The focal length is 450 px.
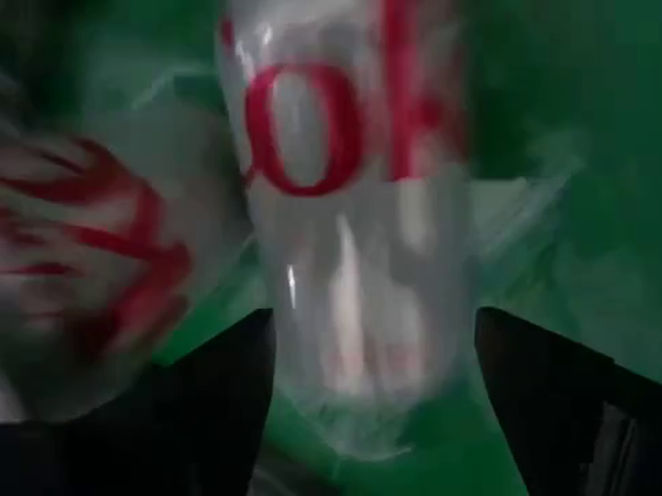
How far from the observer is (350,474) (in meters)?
0.257

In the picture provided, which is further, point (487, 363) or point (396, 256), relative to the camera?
point (396, 256)

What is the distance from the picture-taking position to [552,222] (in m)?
0.171

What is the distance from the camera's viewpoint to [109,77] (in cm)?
18.1

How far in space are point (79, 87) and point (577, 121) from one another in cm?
19.5

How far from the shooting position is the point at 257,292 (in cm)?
21.3

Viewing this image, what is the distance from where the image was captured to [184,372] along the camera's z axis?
7.2 cm

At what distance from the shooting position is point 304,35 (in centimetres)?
10.3

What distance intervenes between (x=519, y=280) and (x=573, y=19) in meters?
0.096

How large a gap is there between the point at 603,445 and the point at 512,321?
34 millimetres

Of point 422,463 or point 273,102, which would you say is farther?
point 422,463

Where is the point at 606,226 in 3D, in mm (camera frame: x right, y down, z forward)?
(106, -8, 170)

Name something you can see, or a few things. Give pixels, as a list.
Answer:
- silver can (349,234)

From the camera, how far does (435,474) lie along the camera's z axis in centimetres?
24.4

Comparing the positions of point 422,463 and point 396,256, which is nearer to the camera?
point 396,256

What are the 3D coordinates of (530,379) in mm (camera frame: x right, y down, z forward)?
(37, 24, 81)

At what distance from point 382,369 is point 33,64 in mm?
185

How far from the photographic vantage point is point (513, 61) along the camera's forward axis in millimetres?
151
